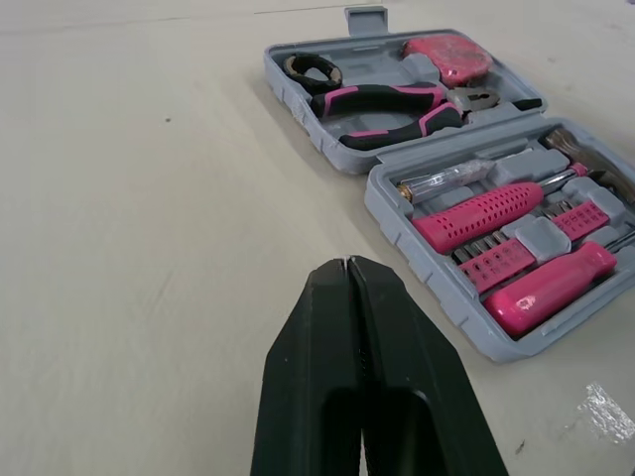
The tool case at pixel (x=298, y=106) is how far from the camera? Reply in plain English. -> The scene depth at the tool case at pixel (x=298, y=106) is 24.3 cm.
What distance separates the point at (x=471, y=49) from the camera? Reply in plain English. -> From the lens, the point at (x=471, y=49) is about 32.5 cm away.
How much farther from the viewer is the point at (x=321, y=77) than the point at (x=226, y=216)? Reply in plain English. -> The point at (x=321, y=77) is farther from the camera than the point at (x=226, y=216) by 7.5 cm.
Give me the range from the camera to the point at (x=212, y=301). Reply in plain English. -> The depth of the point at (x=212, y=301) is 17.0 cm.
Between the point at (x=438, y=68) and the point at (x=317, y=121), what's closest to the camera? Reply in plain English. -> For the point at (x=438, y=68) versus the point at (x=317, y=121), closer to the camera is the point at (x=317, y=121).
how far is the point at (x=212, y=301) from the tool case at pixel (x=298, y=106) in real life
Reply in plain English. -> Measured point to point, the tool case at pixel (x=298, y=106) and the point at (x=212, y=301) are 13.6 cm apart.
